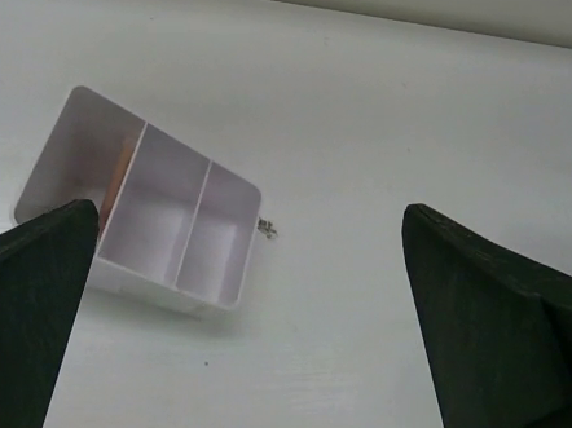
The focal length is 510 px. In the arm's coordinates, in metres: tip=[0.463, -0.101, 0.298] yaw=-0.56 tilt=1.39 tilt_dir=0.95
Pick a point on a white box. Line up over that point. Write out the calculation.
White box: pixel (176, 237)
Where the gripper would land: (141, 339)
Error right in the picture ≈ 0.018 m
Error up in the picture ≈ 0.080 m
Picture right, in the arm's axes = (cos(yaw), sin(yaw)) = (cos(-0.56), sin(-0.56)) = (0.847, -0.531)
Picture up, in the arm's axes = (-sin(yaw), cos(yaw)) = (0.531, 0.847)
Move = error right * picture right + error up * picture up = 0.018 * (0.847, -0.531) + 0.080 * (0.531, 0.847) = (0.058, 0.058) m
Target = tip + move = (0.463, -0.101) + (0.058, 0.058) = (0.521, -0.043) m
Distance to move = sqrt(0.058^2 + 0.058^2) = 0.082 m
Lined up before the move (within 0.02 m)? 0.082 >= 0.02, so no
